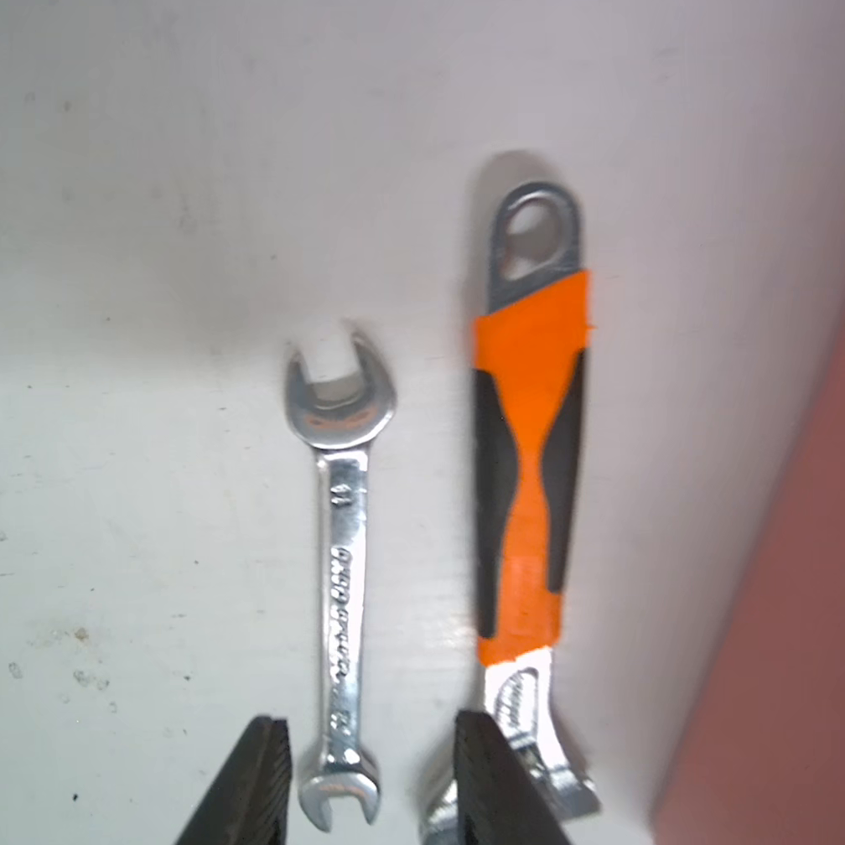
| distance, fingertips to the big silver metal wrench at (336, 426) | 8 cm |
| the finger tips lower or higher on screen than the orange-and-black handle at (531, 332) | lower |
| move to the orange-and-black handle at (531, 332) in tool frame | 4 cm to the right, 5 cm up, 7 cm forward |
